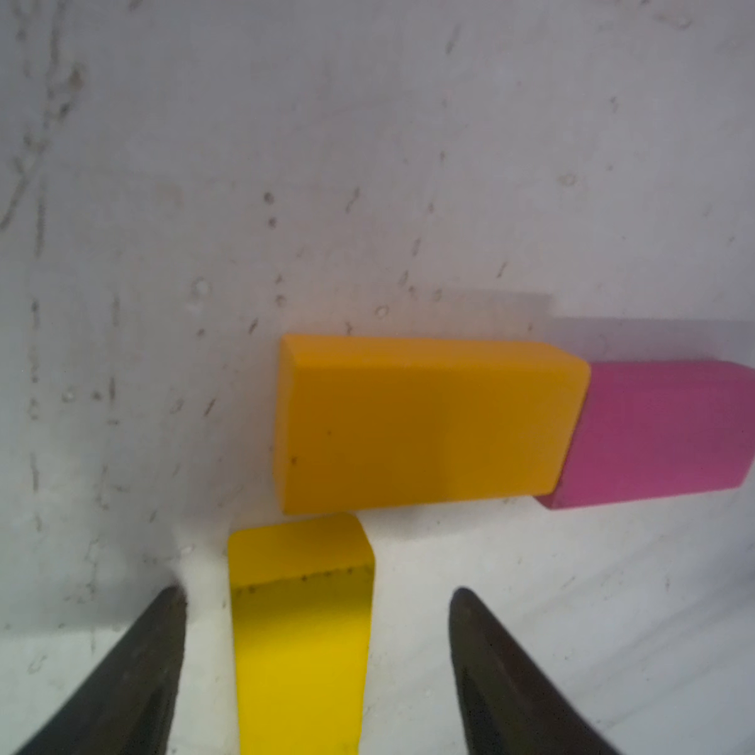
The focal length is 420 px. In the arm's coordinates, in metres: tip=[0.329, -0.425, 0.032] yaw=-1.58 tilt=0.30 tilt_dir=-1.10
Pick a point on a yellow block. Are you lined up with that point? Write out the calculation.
Yellow block: pixel (299, 654)
Where the gripper would land: (322, 612)
Error right in the image ≈ -0.006 m
Error up in the image ≈ -0.003 m
Image right, in the arm's axes = (cos(yaw), sin(yaw)) = (cos(-1.58), sin(-1.58)) = (-0.009, -1.000)
Image up, in the arm's axes = (-sin(yaw), cos(yaw)) = (1.000, -0.009)
Move = error right × image right + error up × image up = -0.006 × (-0.009, -1.000) + (-0.003) × (1.000, -0.009) = (-0.003, 0.006) m
New position = tip + move = (0.329, -0.425) + (-0.003, 0.006) = (0.326, -0.419) m
Length of the move = √((-0.003)² + 0.006²) = 0.007 m
Lined up (within 0.02 m)? 0.007 < 0.02, so yes
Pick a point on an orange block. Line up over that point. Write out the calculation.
Orange block: pixel (421, 426)
Where the gripper would land: (322, 612)
Error right in the image ≈ 0.018 m
Error up in the image ≈ 0.044 m
Image right, in the arm's axes = (cos(yaw), sin(yaw)) = (cos(-1.58), sin(-1.58)) = (-0.009, -1.000)
Image up, in the arm's axes = (-sin(yaw), cos(yaw)) = (1.000, -0.009)
Move = error right × image right + error up × image up = 0.018 × (-0.009, -1.000) + 0.044 × (1.000, -0.009) = (0.044, -0.018) m
New position = tip + move = (0.329, -0.425) + (0.044, -0.018) = (0.373, -0.443) m
Length of the move = √(0.044² + (-0.018)²) = 0.048 m
Lined up already (within 0.02 m)? 0.048 ≥ 0.02, so no
